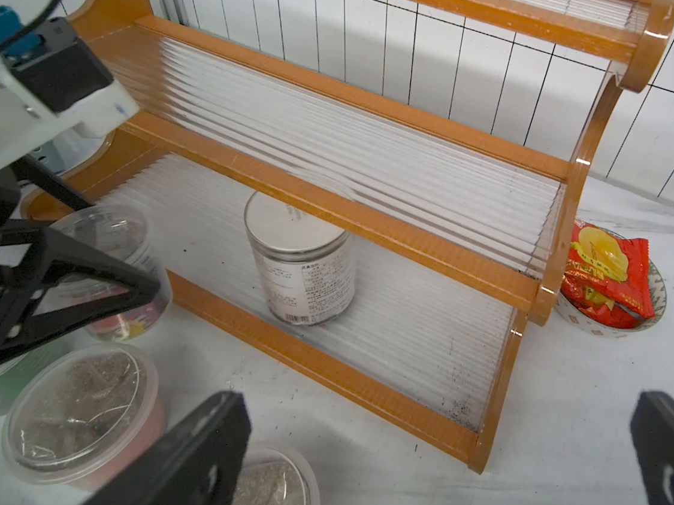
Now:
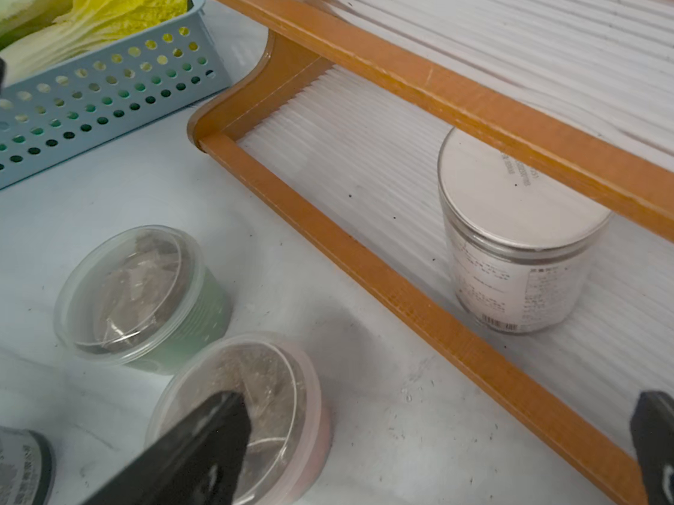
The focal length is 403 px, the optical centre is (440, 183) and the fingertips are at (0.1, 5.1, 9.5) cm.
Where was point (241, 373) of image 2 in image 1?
[90, 374]
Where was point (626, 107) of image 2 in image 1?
[363, 181]
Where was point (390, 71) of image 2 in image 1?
[208, 156]
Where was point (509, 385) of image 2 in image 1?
[302, 355]
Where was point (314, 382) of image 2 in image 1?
[154, 372]
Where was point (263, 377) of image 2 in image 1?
[109, 373]
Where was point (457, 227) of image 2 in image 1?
[257, 248]
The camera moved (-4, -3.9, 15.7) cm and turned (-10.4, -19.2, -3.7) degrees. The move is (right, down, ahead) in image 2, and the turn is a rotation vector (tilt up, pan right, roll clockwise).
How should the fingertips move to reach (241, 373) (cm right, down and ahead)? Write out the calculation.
Same point in image 1: (90, 374)
Lens distortion: small
With the camera's turn undone = (90, 374) rotated by (10.4, 19.2, 3.7) degrees = (284, 251)
Disparity in y = 251 - 373 = -122 px
Pixels from centre = 251 - 183 = 68 px
Depth = (focal length * move down - pixels from centre * move ahead) / disparity = (403 * (-3.9) - 68 * 15.7) / (-122) = (-1571.7 - 1067.6) / (-122) = -2639.3 / (-122) = 21.6 cm
Right of the camera ≈ -10.7 cm
Down from the camera ≈ 9.5 cm
Offset = (right, down, depth) - fingertips = (-10.7, 9.5, 21.6) - (0.1, 5.1, 9.5) = (-10.8, 4.4, 12.1) cm
Between the fingers? no
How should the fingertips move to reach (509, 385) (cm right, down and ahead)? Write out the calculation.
Same point in image 1: (302, 355)
Lens distortion: small
With the camera's turn undone = (302, 355) rotated by (10.4, 19.2, 3.7) degrees = (438, 263)
Disparity in y = 263 - 385 = -122 px
Pixels from centre = 263 - 183 = 80 px
Depth = (focal length * move down - pixels from centre * move ahead) / disparity = (403 * (-3.9) - 80 * 15.7) / (-122) = (-1571.7 - 1256) / (-122) = -2827.7 / (-122) = 23.2 cm
Right of the camera ≈ 4.0 cm
Down from the camera ≈ 10.9 cm
Offset = (right, down, depth) - fingertips = (4.0, 10.9, 23.2) - (0.1, 5.1, 9.5) = (3.9, 5.8, 13.7) cm
Between the fingers? no
